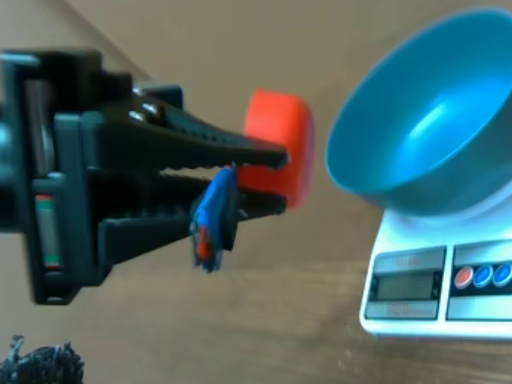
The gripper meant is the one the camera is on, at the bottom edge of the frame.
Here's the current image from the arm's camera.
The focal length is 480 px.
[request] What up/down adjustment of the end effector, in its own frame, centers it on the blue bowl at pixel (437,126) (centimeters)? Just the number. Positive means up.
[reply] -4.5
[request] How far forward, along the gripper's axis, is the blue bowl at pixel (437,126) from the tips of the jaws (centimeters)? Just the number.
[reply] 33.1
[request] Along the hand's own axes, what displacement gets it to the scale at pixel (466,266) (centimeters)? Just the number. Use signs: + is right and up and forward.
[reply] 10.1, -10.8, 21.0
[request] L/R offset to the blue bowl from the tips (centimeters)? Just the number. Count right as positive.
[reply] 10.1
